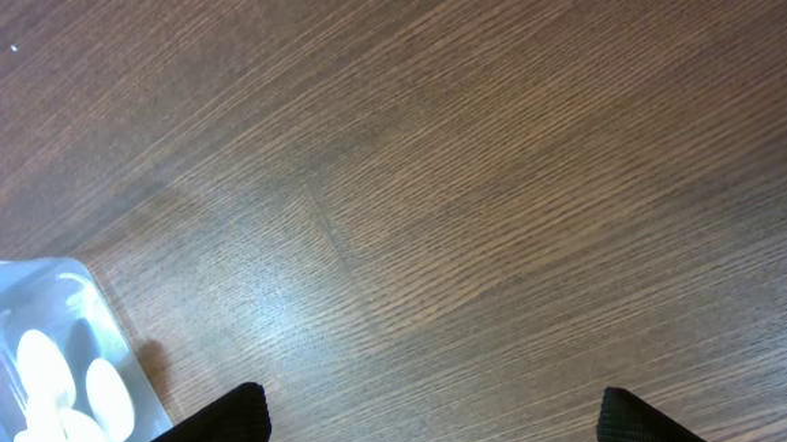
What distance lies between the spoon at [111, 401] and the tips of the gripper?
a. 54.3cm
b. 105.5cm
c. 27.9cm
d. 14.4cm
c.
